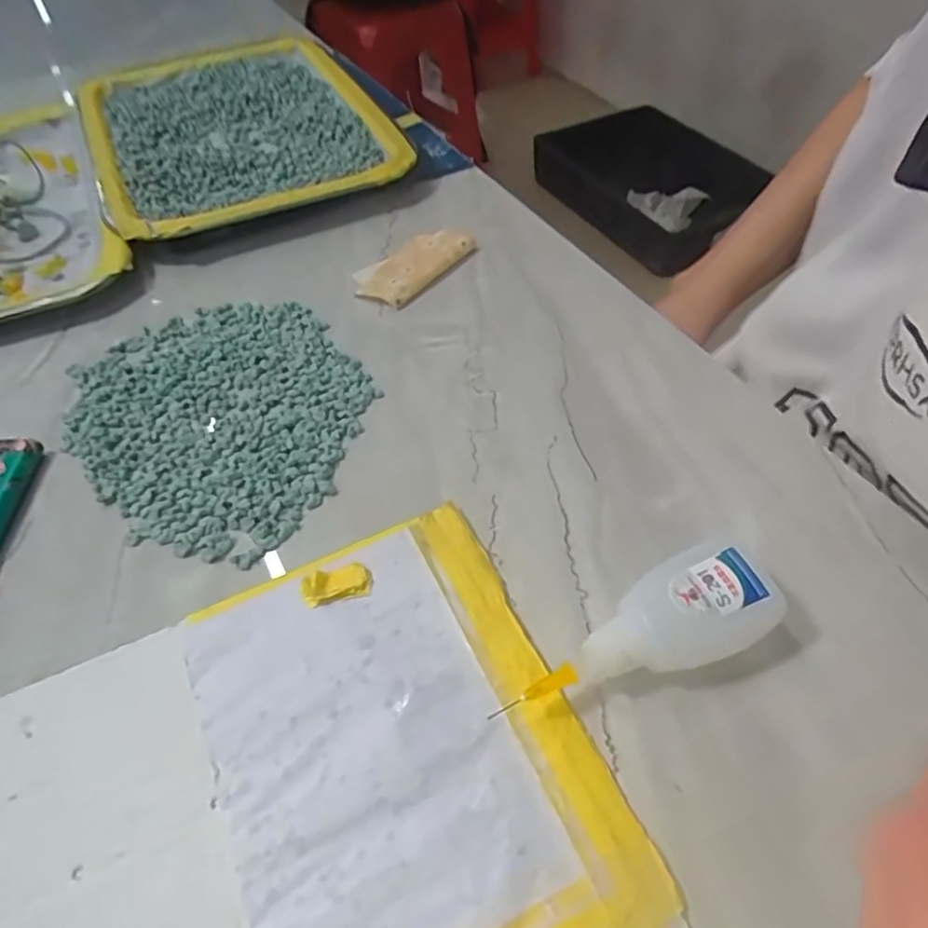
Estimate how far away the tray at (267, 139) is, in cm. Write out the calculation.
Endpoints: (104, 209), (402, 132)
Real span: about 21.8 cm
Apparent span = sqrt((402 - 104)^2 + (209 - 132)^2) = 308 px
Focal length: about 660 px
Depth = focal length * real span / apparent span = 660 * 21.8 / 308 = 46.7 cm
